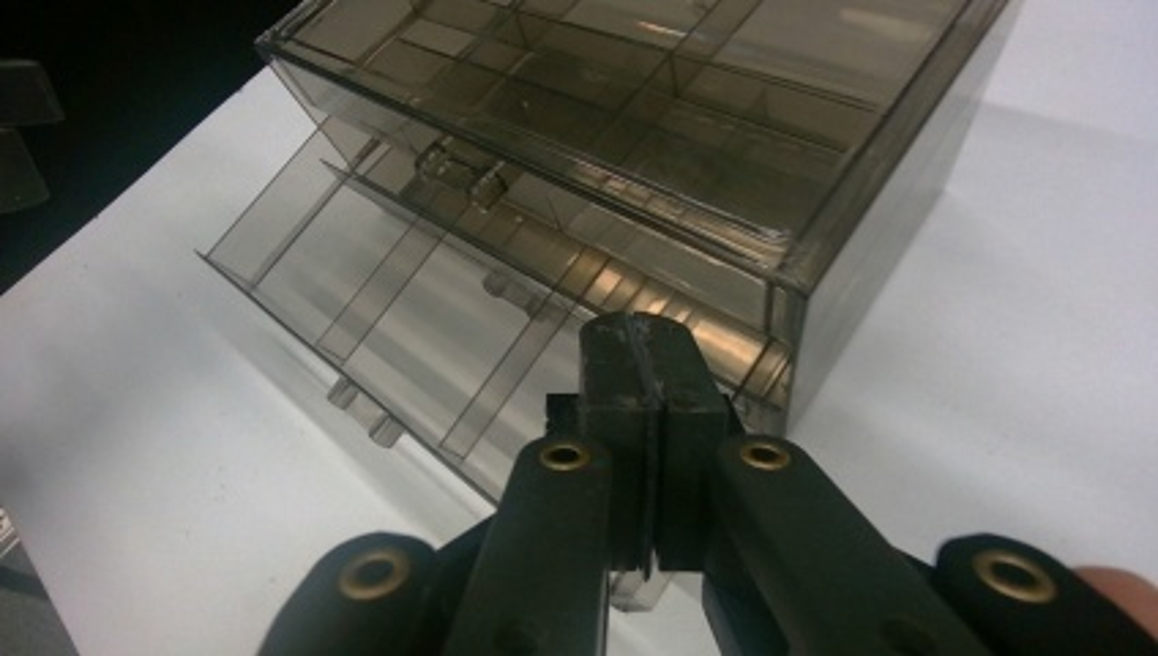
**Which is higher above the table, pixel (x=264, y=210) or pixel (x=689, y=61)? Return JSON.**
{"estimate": "pixel (x=689, y=61)"}

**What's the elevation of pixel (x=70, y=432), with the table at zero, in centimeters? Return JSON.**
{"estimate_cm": 0.0}

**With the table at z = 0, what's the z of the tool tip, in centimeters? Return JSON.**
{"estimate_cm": 11.6}

